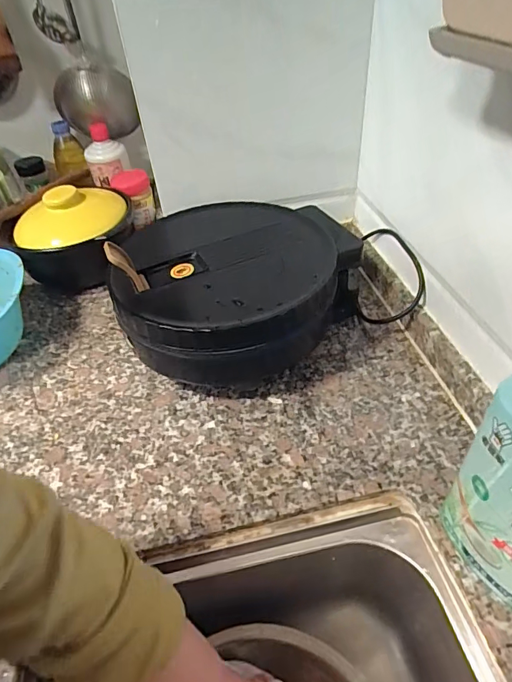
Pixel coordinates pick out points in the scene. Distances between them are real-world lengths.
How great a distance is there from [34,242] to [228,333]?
49.2 centimetres

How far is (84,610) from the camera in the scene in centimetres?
27.8

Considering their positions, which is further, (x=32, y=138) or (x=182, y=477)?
(x=32, y=138)

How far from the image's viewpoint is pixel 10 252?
67.7 cm

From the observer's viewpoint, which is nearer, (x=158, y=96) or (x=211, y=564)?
(x=211, y=564)

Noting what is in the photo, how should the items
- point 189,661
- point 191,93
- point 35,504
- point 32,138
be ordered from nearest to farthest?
point 35,504, point 189,661, point 191,93, point 32,138

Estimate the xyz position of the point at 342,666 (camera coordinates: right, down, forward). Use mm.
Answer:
(94, 351, 467)

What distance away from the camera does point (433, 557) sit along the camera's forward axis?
423 millimetres

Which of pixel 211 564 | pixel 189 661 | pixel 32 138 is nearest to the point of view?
pixel 189 661

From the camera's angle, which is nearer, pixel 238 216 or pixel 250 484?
pixel 250 484

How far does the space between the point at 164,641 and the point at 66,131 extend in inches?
35.60

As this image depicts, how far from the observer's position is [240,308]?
1.587 feet

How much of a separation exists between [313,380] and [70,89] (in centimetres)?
74.1

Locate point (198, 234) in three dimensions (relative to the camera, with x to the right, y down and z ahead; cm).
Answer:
(-8.8, -16.2, 65.8)

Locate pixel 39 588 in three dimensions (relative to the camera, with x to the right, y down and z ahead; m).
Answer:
(-0.133, 0.153, 0.266)

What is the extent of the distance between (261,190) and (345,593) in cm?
77.6

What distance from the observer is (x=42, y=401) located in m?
0.578

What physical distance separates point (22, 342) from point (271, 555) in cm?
48.3

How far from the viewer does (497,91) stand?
1.227 ft

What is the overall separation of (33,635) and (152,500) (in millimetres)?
196

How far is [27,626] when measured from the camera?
0.263 meters

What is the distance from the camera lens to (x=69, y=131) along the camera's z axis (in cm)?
86.8

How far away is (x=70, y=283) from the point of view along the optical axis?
0.735 meters
